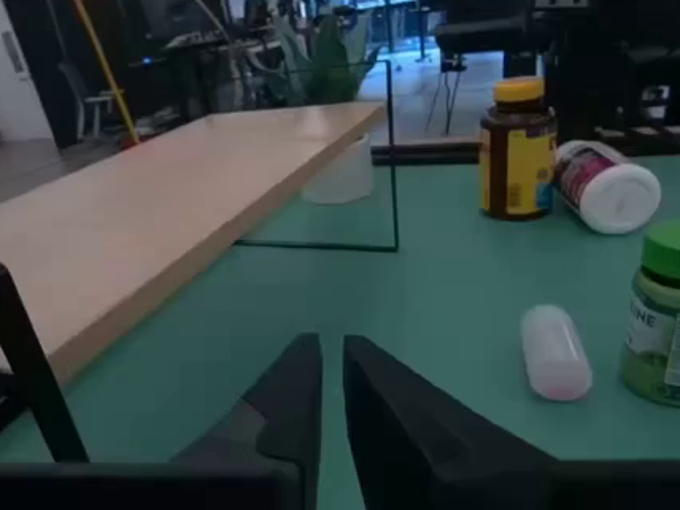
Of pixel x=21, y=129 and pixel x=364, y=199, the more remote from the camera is pixel x=21, y=129.
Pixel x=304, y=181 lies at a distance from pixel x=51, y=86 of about 4962 mm.
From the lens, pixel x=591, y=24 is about 498 mm away.
